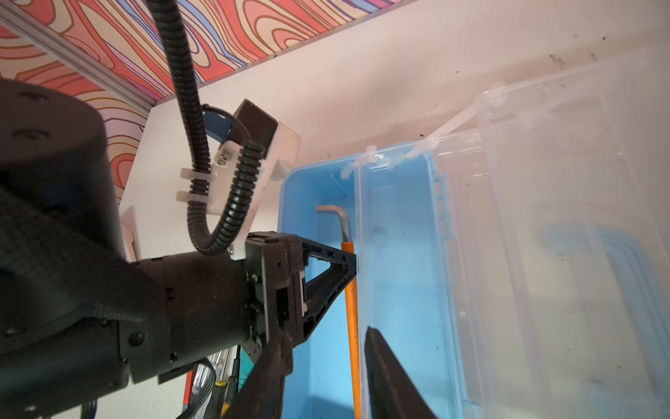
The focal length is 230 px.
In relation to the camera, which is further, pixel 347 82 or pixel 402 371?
pixel 347 82

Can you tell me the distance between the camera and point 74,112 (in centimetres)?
7.5

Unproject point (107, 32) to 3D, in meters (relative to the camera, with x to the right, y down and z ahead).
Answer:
(-0.457, -0.354, 0.502)

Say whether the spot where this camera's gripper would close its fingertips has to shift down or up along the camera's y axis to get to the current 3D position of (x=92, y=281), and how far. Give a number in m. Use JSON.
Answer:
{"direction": "up", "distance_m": 0.028}

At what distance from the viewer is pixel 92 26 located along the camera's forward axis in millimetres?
493

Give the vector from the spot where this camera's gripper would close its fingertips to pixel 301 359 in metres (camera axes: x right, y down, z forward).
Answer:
(-0.020, 0.099, 0.155)

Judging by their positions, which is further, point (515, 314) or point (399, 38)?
point (399, 38)

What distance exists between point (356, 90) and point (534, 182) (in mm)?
241

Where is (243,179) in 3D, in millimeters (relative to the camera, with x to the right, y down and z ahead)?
(-35, -12, 104)

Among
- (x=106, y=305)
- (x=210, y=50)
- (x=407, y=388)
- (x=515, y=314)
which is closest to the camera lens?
(x=407, y=388)

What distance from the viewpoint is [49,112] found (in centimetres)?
7.1

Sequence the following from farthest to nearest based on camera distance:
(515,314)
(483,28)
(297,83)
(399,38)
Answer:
(297,83), (399,38), (483,28), (515,314)

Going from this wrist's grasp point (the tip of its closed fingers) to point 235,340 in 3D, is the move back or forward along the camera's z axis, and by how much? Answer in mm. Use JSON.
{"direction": "forward", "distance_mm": 37}

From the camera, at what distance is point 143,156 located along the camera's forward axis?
58.8 centimetres

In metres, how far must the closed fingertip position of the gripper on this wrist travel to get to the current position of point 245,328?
0.06

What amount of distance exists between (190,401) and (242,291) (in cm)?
30.0

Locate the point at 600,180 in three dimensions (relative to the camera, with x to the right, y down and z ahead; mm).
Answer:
(240, -23, 202)

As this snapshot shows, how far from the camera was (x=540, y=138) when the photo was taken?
9.06 inches

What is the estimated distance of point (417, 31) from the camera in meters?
0.33

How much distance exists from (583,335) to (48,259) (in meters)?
0.31

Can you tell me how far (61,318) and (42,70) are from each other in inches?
29.70

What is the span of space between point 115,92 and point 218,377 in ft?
2.35

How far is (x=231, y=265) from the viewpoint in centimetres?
13.6

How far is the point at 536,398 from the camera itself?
0.18 m

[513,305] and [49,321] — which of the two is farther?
[513,305]

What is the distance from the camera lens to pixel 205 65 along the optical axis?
546 millimetres

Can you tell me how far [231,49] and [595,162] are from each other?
0.59 m
